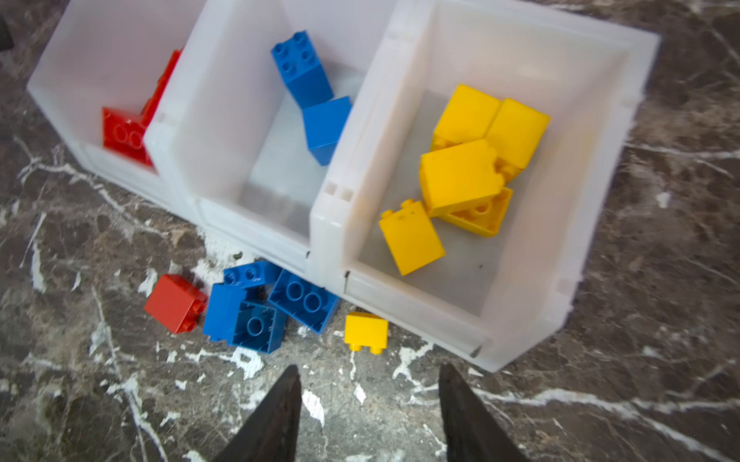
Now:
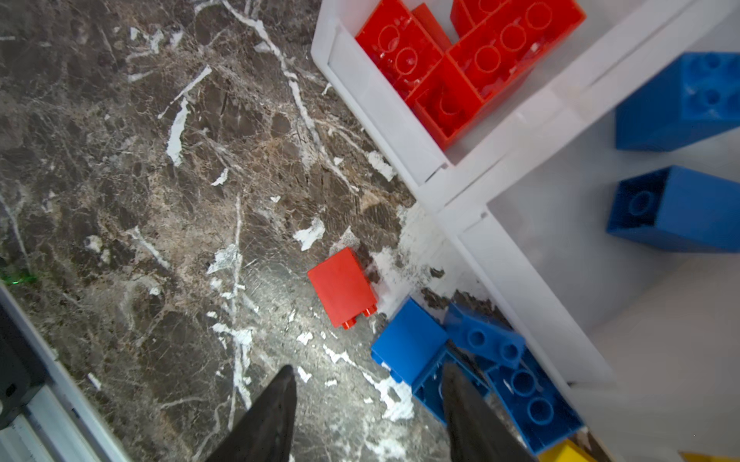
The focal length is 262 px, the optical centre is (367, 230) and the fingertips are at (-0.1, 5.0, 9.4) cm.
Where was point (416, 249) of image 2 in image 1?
[219, 248]
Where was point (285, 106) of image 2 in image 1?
[102, 208]
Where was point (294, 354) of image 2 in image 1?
[169, 373]
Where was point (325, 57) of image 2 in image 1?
[90, 166]
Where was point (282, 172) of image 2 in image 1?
[115, 252]
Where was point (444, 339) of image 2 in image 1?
[245, 295]
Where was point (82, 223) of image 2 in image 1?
out of view
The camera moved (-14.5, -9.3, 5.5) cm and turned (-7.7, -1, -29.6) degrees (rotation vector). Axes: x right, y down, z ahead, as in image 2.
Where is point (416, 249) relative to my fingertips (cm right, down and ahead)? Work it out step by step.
Same point in image 1: (219, 248)
Lens distortion: small
Corrected for the turn = (219, 248) rotated by (7.7, 1, 29.6) degrees = (241, 139)
Parallax in x = 241 - 416 = -175 px
Pixels from centre = 241 - 367 = -126 px
Depth = (focal length * move right - pixels from centre * move ahead) / parallax = (262 * (-14.5) - (-126) * 5.5) / (-175) = (-3799 - (-693)) / (-175) = -3106 / (-175) = 17.7 cm
Right of the camera = (x - centre x) * depth / focal length = (416 - 367) * 17.7 / 262 = 3.3 cm
Down from the camera = (y - centre y) * depth / focal length = (249 - 230) * 17.7 / 262 = 1.3 cm
Offset = (right, down, depth) - fingertips = (3.3, 1.3, 17.7) - (-0.1, 5.0, 9.4) = (3.4, -3.7, 8.3) cm
If I closed now, would that point be between the fingertips? no
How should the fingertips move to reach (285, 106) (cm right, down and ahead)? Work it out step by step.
Same point in image 1: (102, 208)
Lens distortion: small
Corrected for the turn = (102, 208) rotated by (7.7, 1, 29.6) degrees = (153, 41)
Parallax in x = 153 - 285 = -132 px
Pixels from centre = 153 - 367 = -214 px
Depth = (focal length * move right - pixels from centre * move ahead) / parallax = (262 * (-14.5) - (-214) * 5.5) / (-132) = (-3799 - (-1177)) / (-132) = -2622 / (-132) = 19.9 cm
Right of the camera ~ -6.3 cm
Down from the camera ~ -8.8 cm
Offset = (right, down, depth) - fingertips = (-6.3, -8.8, 19.9) - (-0.1, 5.0, 9.4) = (-6.2, -13.8, 10.5) cm
If I closed now, would that point be between the fingertips? no
